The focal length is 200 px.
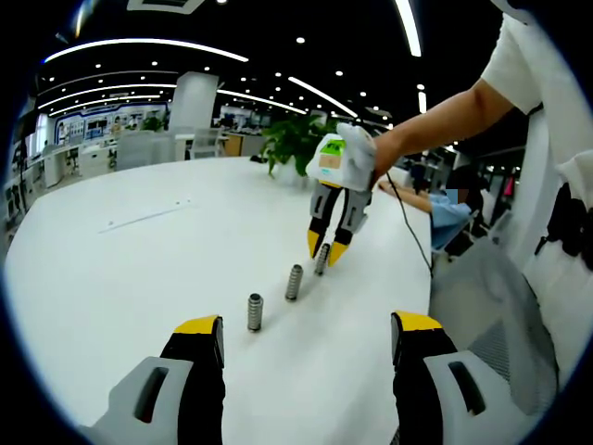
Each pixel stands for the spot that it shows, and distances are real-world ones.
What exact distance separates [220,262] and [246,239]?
0.090 meters

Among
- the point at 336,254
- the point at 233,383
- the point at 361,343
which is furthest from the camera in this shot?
the point at 336,254

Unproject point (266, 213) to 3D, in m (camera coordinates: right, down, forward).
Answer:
(-0.099, -0.032, 0.510)

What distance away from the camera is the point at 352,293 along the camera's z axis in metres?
0.303

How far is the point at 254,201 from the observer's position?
0.567 m

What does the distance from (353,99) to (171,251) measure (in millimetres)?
6182

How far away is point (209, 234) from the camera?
370mm

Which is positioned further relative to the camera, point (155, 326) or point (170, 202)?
point (170, 202)

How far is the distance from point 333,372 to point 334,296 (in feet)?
0.426

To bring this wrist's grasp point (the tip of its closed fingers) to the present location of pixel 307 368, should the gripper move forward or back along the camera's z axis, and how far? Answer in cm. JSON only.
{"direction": "forward", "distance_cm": 6.0}

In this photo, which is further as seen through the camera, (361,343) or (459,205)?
(459,205)

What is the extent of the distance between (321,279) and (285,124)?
0.640 meters

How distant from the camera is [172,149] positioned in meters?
1.084

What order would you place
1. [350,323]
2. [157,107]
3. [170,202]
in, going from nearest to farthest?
1. [350,323]
2. [170,202]
3. [157,107]

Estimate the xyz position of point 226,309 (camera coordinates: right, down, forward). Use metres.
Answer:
(-0.101, 0.109, 0.226)

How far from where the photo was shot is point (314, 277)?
32.4cm

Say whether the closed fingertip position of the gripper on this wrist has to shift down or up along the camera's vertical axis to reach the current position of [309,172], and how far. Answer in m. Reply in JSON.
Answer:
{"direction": "up", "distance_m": 0.120}

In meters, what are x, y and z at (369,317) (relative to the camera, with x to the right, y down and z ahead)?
(0.097, 0.137, 0.259)

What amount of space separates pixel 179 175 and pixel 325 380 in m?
0.820

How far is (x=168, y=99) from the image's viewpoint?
3912mm

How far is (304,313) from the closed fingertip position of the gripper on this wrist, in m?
0.147

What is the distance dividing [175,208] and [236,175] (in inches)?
15.78

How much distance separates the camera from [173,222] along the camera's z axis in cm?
37.4

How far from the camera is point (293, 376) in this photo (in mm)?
163

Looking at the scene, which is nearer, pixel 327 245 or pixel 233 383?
pixel 233 383

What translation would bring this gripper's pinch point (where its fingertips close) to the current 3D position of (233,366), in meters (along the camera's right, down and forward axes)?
(-0.078, 0.090, 0.042)

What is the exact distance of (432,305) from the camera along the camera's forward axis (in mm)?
323
